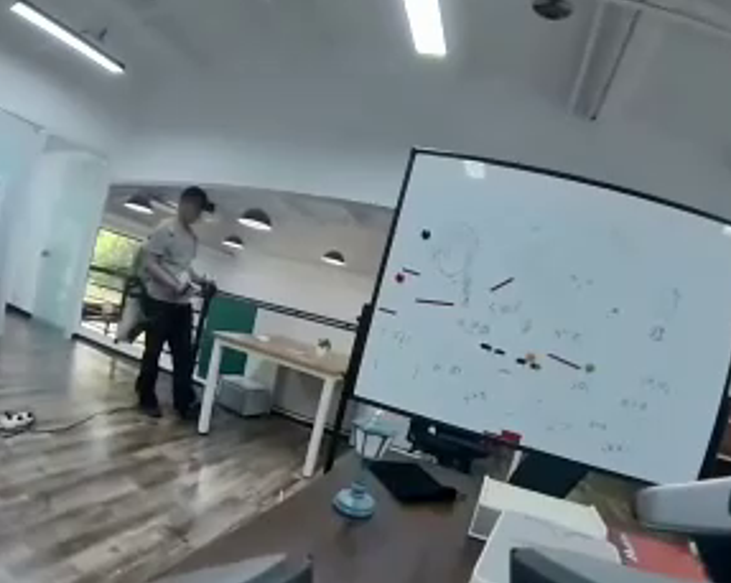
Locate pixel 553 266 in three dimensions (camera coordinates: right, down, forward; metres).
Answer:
(0.586, -0.093, 1.127)

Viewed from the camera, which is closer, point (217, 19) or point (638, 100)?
point (638, 100)

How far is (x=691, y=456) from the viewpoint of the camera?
873mm

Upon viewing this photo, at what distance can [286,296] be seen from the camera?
4727mm

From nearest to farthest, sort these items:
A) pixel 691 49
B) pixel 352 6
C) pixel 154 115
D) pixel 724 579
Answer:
1. pixel 724 579
2. pixel 691 49
3. pixel 352 6
4. pixel 154 115

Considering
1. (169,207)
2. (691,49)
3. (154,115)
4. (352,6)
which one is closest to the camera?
(691,49)

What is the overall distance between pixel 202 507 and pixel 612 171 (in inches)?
153.86

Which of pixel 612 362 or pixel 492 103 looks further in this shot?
pixel 492 103

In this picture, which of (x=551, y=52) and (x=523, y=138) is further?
(x=523, y=138)

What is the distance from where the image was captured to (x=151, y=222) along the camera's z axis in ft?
17.385

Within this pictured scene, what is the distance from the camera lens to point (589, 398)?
1.021 meters

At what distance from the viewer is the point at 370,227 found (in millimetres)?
4387

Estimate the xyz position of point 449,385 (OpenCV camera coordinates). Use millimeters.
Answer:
(267, 298, 1175)

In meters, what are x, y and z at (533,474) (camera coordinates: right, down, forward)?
(0.663, 0.719, 1.316)

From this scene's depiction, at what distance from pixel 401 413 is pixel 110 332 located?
4.927m

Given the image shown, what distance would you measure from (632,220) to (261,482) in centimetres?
233.0

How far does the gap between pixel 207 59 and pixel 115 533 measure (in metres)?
4.963

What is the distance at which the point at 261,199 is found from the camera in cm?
491.5

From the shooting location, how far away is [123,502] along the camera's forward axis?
154.2cm

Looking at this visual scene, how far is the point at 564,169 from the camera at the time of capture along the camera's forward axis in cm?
309.5

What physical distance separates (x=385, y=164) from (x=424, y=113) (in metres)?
0.615

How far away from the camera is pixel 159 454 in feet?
7.110

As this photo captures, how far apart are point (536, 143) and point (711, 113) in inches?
62.71
